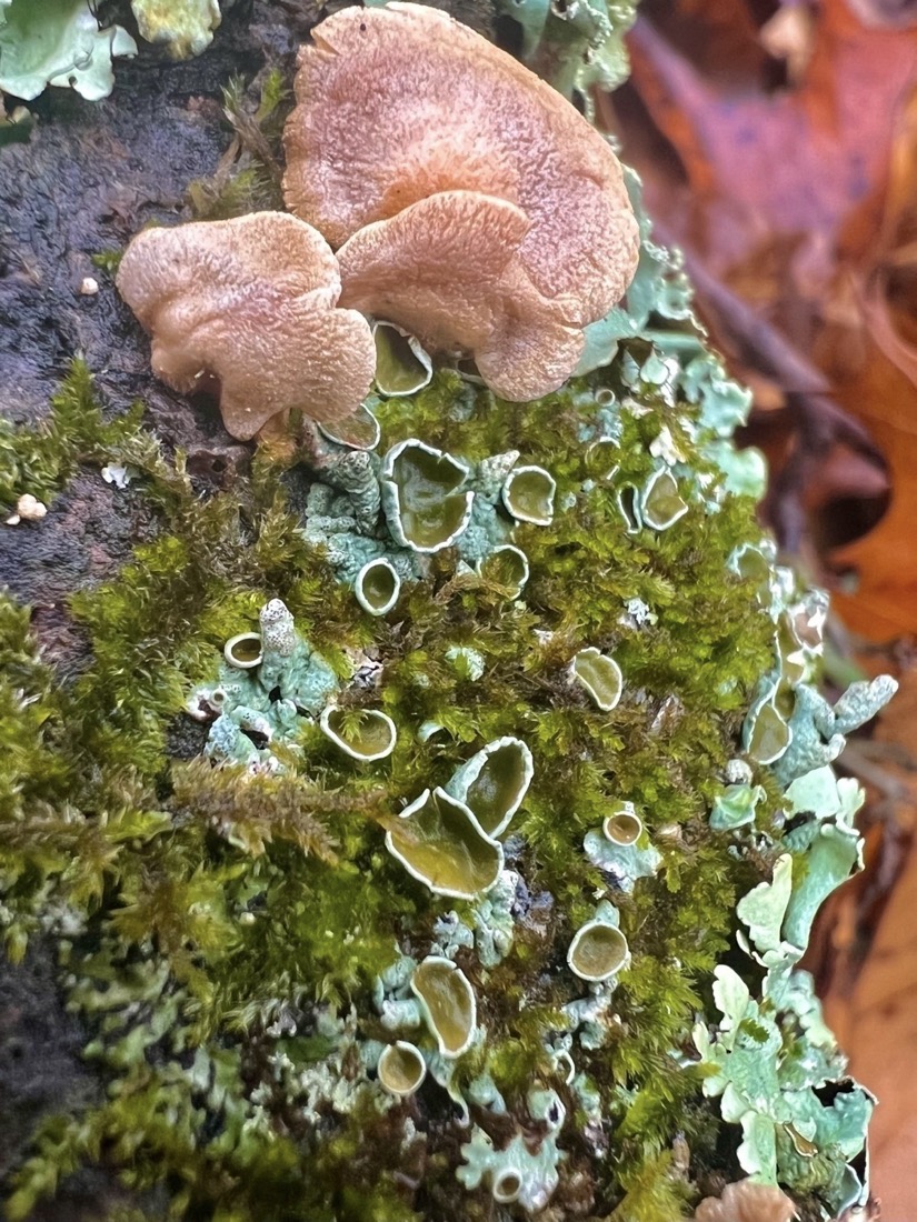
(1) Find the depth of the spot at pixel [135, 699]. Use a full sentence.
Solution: Along the camera's viewing axis, the spot at pixel [135, 699] is 70 mm out.
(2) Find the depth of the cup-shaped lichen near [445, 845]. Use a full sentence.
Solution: Along the camera's viewing axis, the cup-shaped lichen near [445, 845] is 72 mm out.
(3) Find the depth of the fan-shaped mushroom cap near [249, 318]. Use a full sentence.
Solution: Along the camera's viewing axis, the fan-shaped mushroom cap near [249, 318] is 72 mm out.
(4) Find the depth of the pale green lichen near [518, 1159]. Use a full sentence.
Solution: Along the camera's viewing axis, the pale green lichen near [518, 1159] is 70 mm out.
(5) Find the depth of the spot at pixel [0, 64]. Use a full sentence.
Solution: Along the camera's viewing axis, the spot at pixel [0, 64] is 76 mm out.
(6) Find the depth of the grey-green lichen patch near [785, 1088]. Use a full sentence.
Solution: Along the camera's viewing axis, the grey-green lichen patch near [785, 1088] is 83 mm out.
